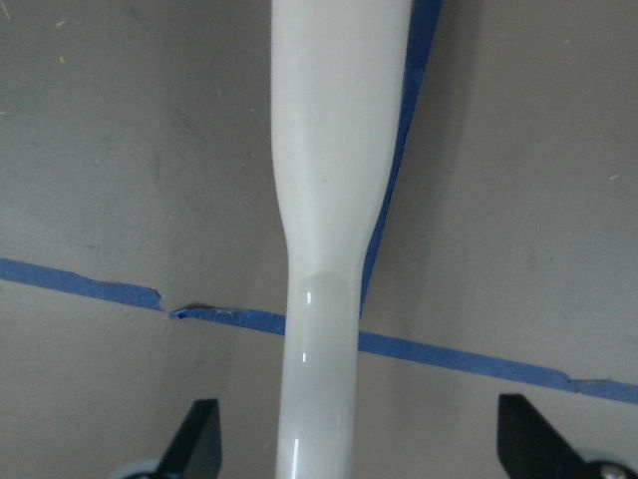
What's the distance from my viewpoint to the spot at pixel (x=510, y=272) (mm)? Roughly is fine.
about 202 mm
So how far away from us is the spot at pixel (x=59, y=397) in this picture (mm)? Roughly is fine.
about 218 mm
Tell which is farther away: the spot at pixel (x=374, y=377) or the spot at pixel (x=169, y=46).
the spot at pixel (x=374, y=377)
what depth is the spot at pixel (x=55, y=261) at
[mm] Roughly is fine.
about 200 mm
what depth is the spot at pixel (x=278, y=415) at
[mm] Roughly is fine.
about 221 mm
